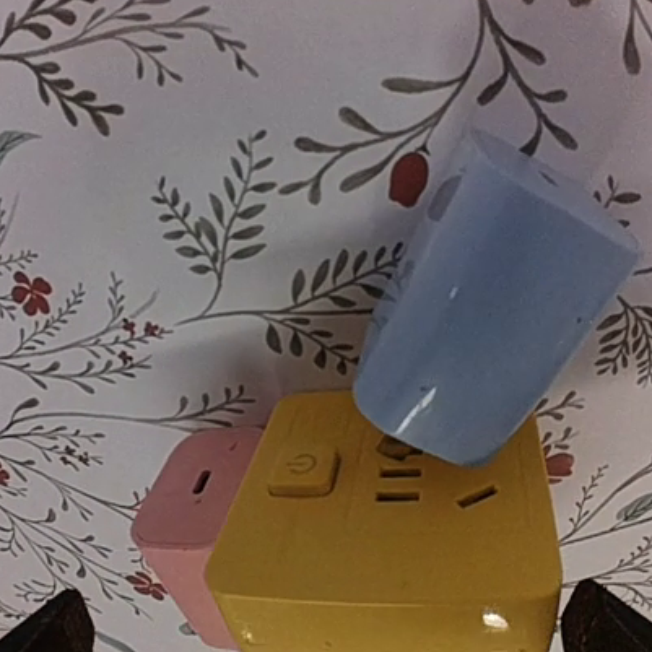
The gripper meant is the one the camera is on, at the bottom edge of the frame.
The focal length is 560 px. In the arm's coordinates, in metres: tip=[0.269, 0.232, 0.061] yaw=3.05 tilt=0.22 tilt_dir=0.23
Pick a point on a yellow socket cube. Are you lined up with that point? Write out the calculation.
Yellow socket cube: pixel (386, 578)
Spot straight below the gripper: (327, 625)
Gap right in the picture ≈ 0.010 m
Gap up in the picture ≈ 0.019 m
Picture right, in the arm's axes = (cos(yaw), sin(yaw)) = (cos(3.05), sin(3.05)) = (-0.996, 0.091)
Picture up, in the arm's axes = (-sin(yaw), cos(yaw)) = (-0.091, -0.996)
Move = gap right × picture right + gap up × picture up = 0.010 × (-0.996, 0.091) + 0.019 × (-0.091, -0.996) = (-0.012, -0.018) m
Goal = tip + move = (0.269, 0.232) + (-0.012, -0.018) = (0.257, 0.214) m
Length of the move = √((-0.012)² + (-0.018)²) = 0.022 m
Lined up (within 0.02 m)? 0.022 ≥ 0.02, so no
